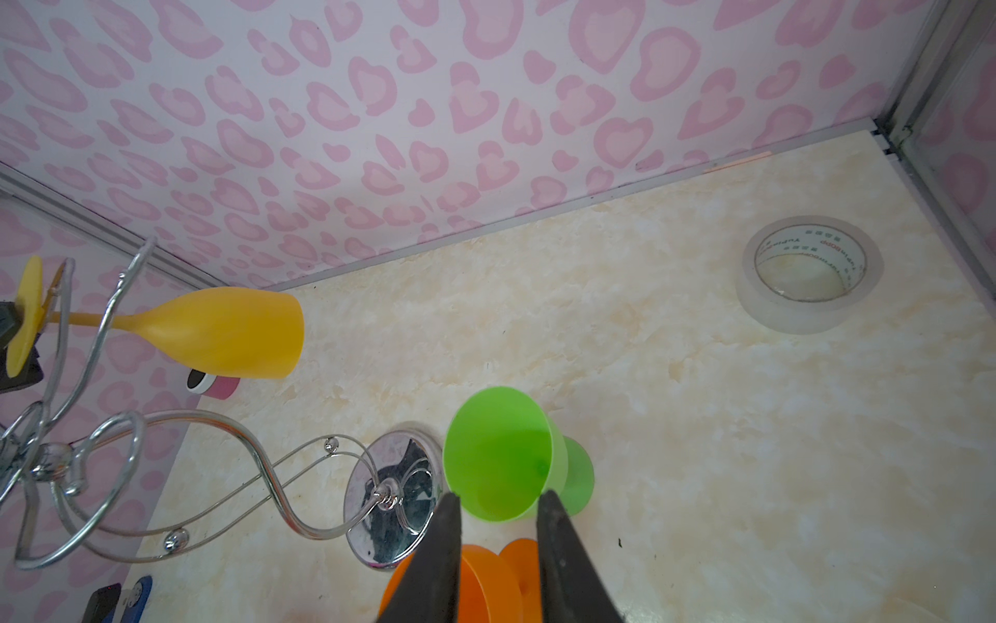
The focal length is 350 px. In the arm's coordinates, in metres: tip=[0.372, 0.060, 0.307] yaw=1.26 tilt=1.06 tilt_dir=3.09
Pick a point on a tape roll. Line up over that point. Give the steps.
Tape roll: at (811, 269)
Going straight down, the gripper lands at: (623, 526)
Offset right in the picture ≈ 0.225 m
Offset up in the picture ≈ 0.210 m
Picture right, in the arm's axes = (cos(yaw), sin(yaw)) = (cos(1.26), sin(1.26)) = (0.306, 0.952)
Picture up, in the arm's axes = (-sin(yaw), cos(yaw)) = (-0.952, 0.306)
Move = offset right × picture right + offset up × picture up = 0.225 × (0.306, 0.952) + 0.210 × (-0.952, 0.306) = (-0.131, 0.278) m
New position = tip + move = (0.372, 0.060) + (-0.131, 0.278) = (0.241, 0.338) m
Distance to move = √((-0.131)² + 0.278²) = 0.307 m
Already lined up (within 0.02 m)? 0.307 ≥ 0.02, so no
